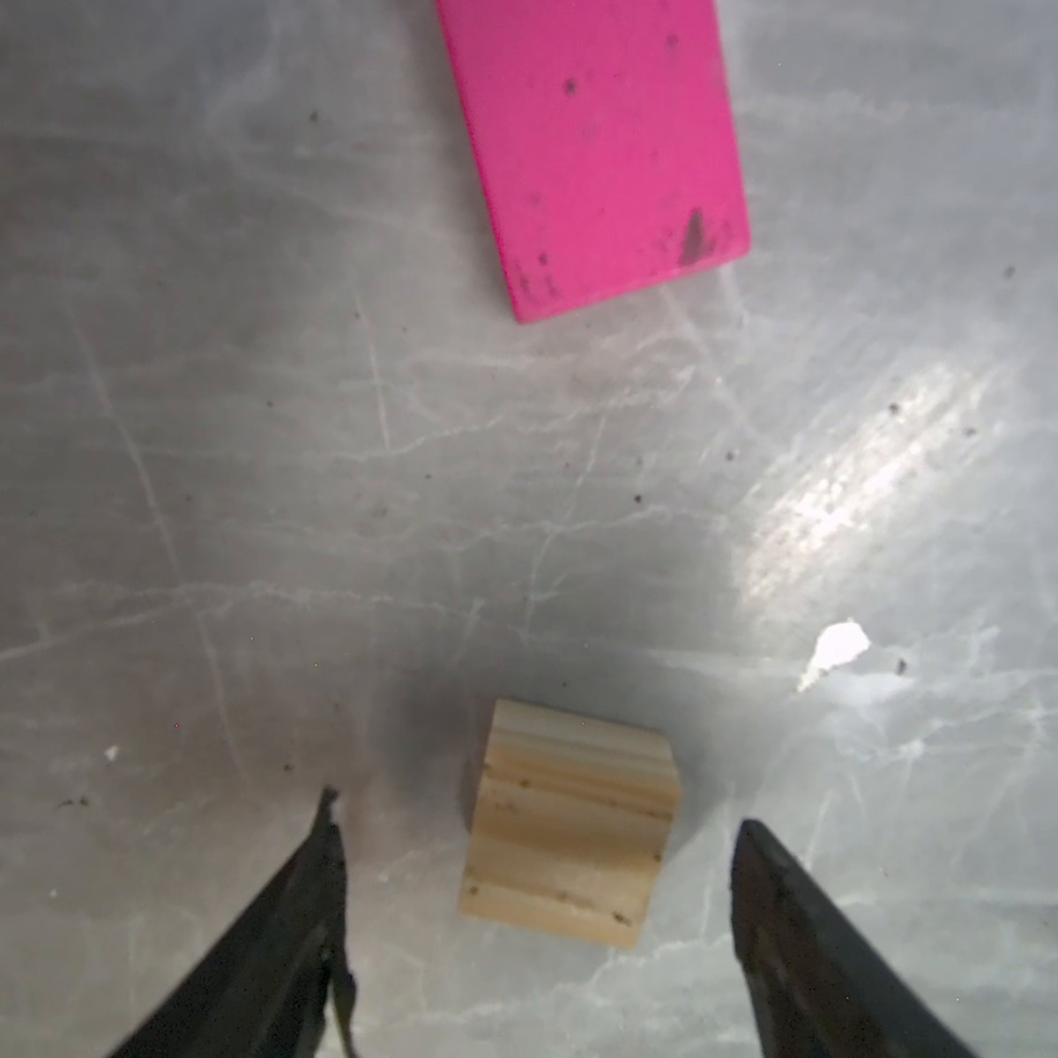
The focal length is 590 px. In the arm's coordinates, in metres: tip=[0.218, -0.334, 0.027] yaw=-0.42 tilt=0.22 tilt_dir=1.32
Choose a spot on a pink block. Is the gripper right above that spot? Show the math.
Pink block: at (588, 82)
Going straight down, the gripper lands at: (545, 855)
Offset right in the picture ≈ 0.005 m
Offset up in the picture ≈ 0.100 m
Picture right, in the arm's axes = (cos(yaw), sin(yaw)) = (cos(-0.42), sin(-0.42)) = (0.913, -0.408)
Picture up, in the arm's axes = (-sin(yaw), cos(yaw)) = (0.408, 0.913)
Move = offset right × picture right + offset up × picture up = 0.005 × (0.913, -0.408) + 0.100 × (0.408, 0.913) = (0.045, 0.089) m
New position = tip + move = (0.218, -0.334) + (0.045, 0.089) = (0.263, -0.245) m
Distance to move = √(0.045² + 0.089²) = 0.100 m
Lined up (within 0.02 m)? 0.100 ≥ 0.02, so no
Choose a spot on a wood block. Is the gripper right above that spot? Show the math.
Wood block: at (576, 806)
Going straight down, the gripper lands at: (545, 855)
Offset right in the picture ≈ 0.004 m
Offset up in the picture ≈ 0.010 m
Picture right, in the arm's axes = (cos(yaw), sin(yaw)) = (cos(-0.42), sin(-0.42)) = (0.913, -0.408)
Picture up, in the arm's axes = (-sin(yaw), cos(yaw)) = (0.408, 0.913)
Move = offset right × picture right + offset up × picture up = 0.004 × (0.913, -0.408) + 0.010 × (0.408, 0.913) = (0.008, 0.007) m
New position = tip + move = (0.218, -0.334) + (0.008, 0.007) = (0.226, -0.327) m
Distance to move = √(0.008² + 0.007²) = 0.011 m
Lined up (within 0.02 m)? 0.011 < 0.02, so yes
